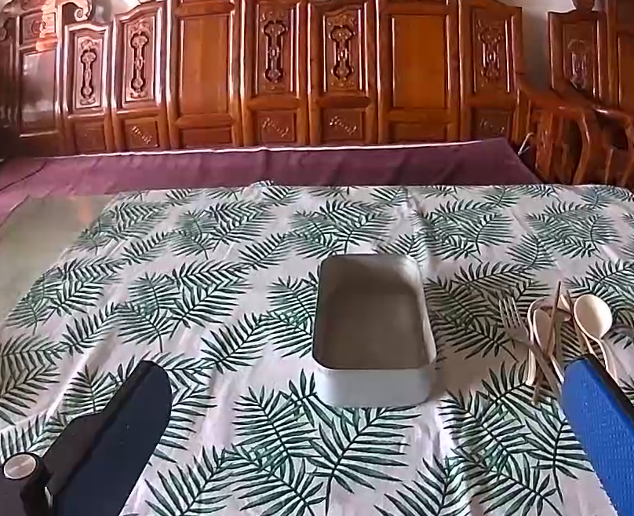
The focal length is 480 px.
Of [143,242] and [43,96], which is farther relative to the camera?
[43,96]

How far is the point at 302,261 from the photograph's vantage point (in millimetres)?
714

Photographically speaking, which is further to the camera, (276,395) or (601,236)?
(601,236)

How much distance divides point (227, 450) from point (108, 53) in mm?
1560

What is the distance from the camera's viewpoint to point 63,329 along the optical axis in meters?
0.587

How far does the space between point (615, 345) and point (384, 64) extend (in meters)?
1.198

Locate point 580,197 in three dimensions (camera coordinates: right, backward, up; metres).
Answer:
(0.523, -0.855, 0.116)

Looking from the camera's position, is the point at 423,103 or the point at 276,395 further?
the point at 423,103

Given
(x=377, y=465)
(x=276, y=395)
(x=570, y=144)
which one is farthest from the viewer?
(x=570, y=144)

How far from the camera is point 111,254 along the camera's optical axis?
75.1cm

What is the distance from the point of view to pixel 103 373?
520mm

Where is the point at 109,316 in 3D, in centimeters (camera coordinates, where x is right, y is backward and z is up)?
(-28.3, -61.1, -8.2)

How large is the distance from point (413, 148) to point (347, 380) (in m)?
1.115

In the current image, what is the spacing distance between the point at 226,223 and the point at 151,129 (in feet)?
3.082

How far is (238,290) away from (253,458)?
27.5 centimetres

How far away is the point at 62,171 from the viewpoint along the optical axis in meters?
1.449

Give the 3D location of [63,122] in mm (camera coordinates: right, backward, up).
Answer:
(-971, -1593, 486)

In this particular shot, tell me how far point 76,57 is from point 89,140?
318mm

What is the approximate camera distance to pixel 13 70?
1.550m

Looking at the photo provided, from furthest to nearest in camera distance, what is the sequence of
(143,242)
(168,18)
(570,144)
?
(168,18)
(570,144)
(143,242)

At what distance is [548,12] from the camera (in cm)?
135.4

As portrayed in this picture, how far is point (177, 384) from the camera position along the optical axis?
507 millimetres

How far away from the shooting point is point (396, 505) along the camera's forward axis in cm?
36.8
